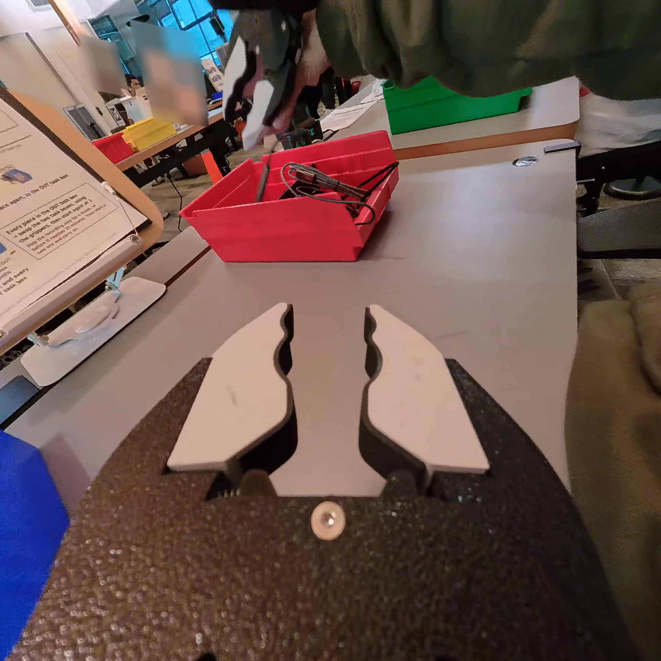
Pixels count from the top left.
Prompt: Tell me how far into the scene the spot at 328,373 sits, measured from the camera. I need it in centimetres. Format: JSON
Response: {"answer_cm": 27.9}

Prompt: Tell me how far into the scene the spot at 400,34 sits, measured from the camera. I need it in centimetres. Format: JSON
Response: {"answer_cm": 27.7}

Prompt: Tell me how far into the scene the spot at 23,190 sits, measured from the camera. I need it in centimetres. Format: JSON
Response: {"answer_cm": 34.7}

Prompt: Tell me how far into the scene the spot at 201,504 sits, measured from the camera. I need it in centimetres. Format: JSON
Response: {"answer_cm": 5.4}

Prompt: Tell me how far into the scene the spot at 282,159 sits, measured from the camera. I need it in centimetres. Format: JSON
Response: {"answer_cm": 52.3}

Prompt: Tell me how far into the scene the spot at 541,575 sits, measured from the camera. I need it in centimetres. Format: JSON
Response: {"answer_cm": 4.3}

